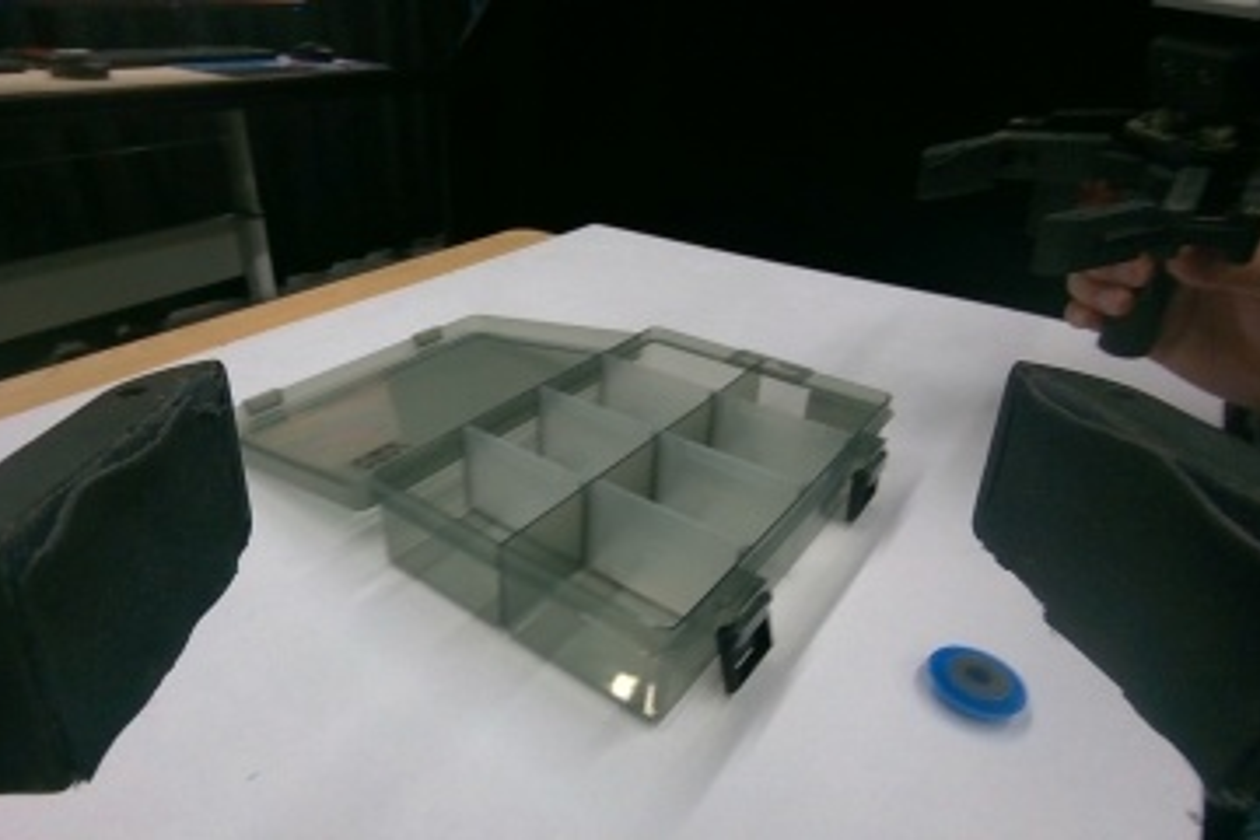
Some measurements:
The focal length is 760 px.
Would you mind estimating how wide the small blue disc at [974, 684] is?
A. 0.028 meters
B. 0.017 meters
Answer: A
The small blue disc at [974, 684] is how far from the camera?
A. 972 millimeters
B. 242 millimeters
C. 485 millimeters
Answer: B
